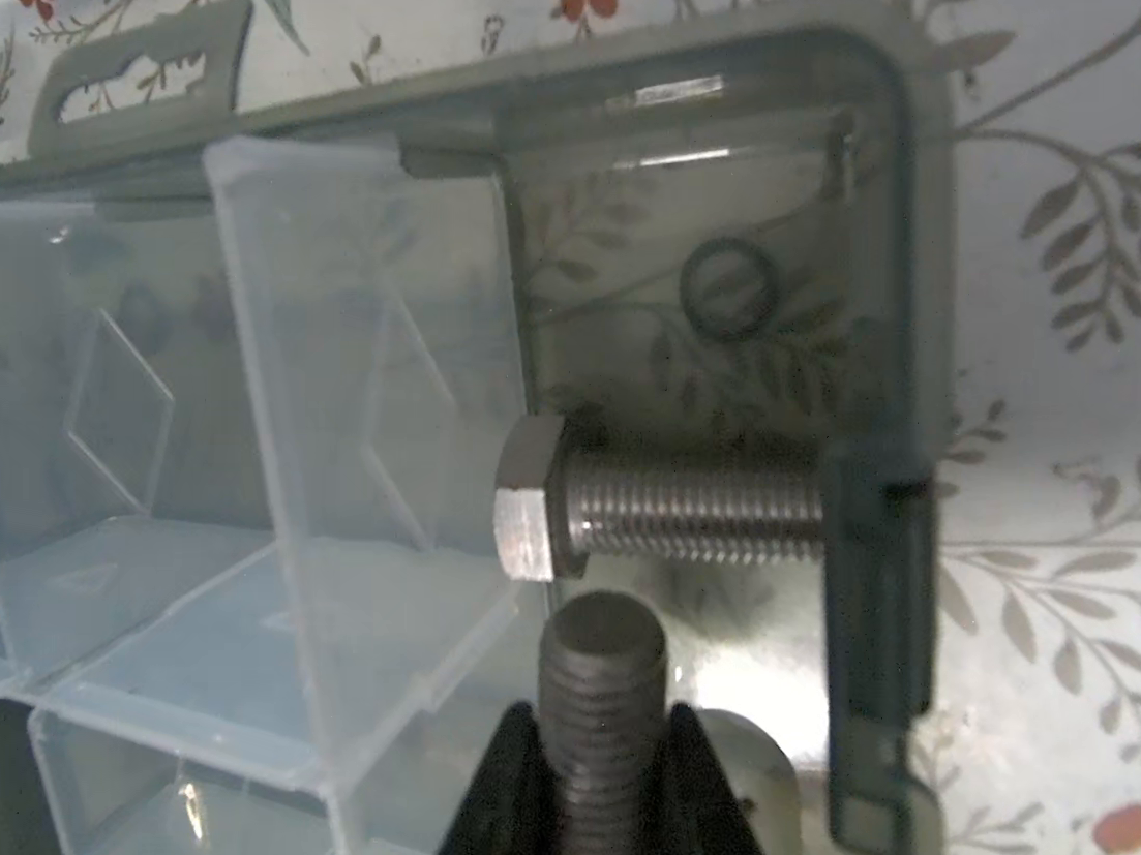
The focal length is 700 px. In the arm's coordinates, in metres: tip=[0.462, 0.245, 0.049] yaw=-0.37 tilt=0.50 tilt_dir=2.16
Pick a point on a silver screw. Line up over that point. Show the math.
Silver screw: pixel (667, 507)
Where the gripper would land: (675, 605)
Error right in the image: about 0.004 m
Error up in the image: about 0.026 m
Image right, in the arm's axes = (cos(yaw), sin(yaw)) = (cos(-0.37), sin(-0.37)) = (0.932, -0.362)
Image up, in the arm's axes = (-sin(yaw), cos(yaw)) = (0.362, 0.932)
Move = error right * image right + error up * image up = 0.004 * (0.932, -0.362) + 0.026 * (0.362, 0.932) = (0.013, 0.023) m
Goal = tip + move = (0.462, 0.245) + (0.013, 0.023) = (0.475, 0.268) m
Distance to move = sqrt(0.013^2 + 0.023^2) = 0.026 m
Lined up to begin with (within 0.02 m)? 0.026 >= 0.02, so no
